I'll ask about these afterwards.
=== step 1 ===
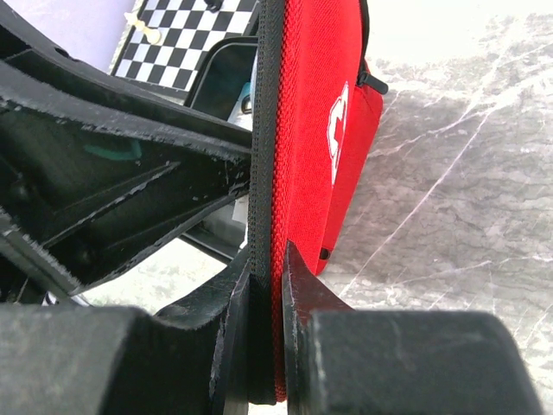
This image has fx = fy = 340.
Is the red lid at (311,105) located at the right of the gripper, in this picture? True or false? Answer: True
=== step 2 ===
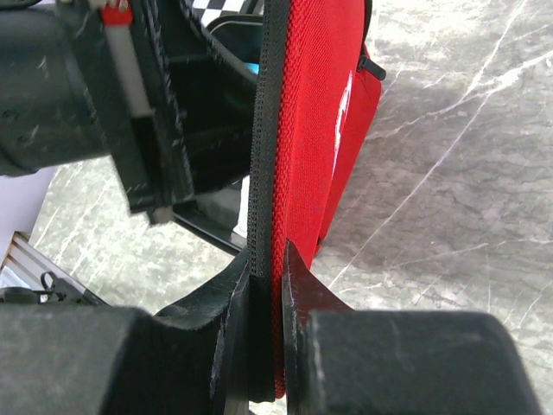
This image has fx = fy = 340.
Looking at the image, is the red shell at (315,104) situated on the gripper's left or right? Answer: Right
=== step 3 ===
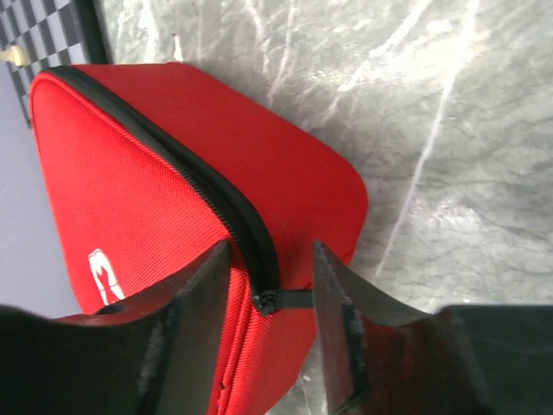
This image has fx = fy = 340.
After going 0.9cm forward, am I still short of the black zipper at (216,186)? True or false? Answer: True
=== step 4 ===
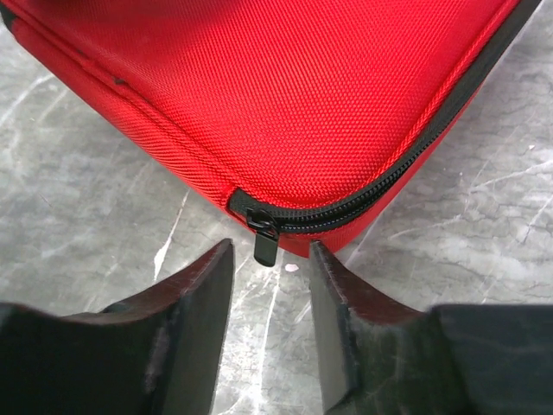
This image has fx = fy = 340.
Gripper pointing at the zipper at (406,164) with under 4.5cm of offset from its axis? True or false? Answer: False
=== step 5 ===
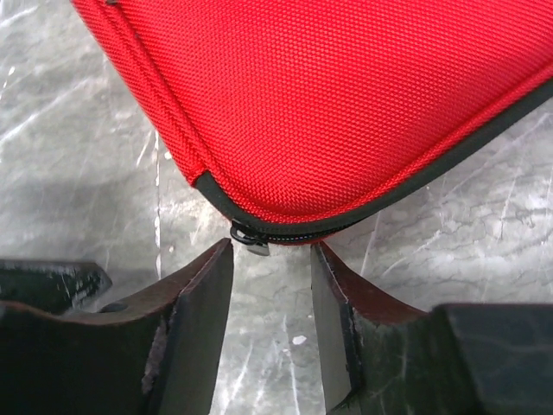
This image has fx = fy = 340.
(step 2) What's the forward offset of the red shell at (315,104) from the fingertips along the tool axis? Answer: 3.5cm
